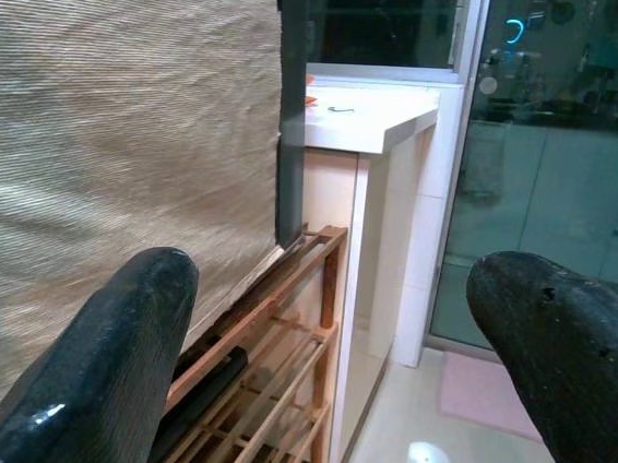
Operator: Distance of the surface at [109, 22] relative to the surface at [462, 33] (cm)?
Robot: 91.0 cm.
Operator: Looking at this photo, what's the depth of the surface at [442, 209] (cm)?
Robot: 110.9 cm.
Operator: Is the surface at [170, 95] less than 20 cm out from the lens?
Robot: No.
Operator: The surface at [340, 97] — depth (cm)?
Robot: 100.6 cm.
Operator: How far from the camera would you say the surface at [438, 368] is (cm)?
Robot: 126.5 cm.
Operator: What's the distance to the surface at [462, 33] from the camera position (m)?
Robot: 0.968 m.
